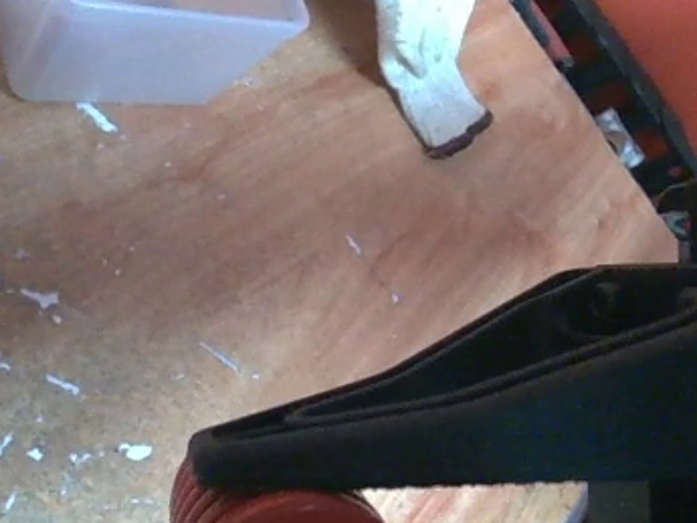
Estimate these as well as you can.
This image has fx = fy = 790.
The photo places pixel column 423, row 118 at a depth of forty-six centimetres.
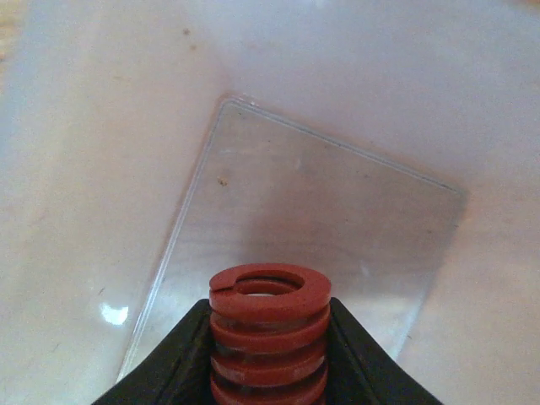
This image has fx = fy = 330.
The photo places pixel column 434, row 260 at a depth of eleven centimetres.
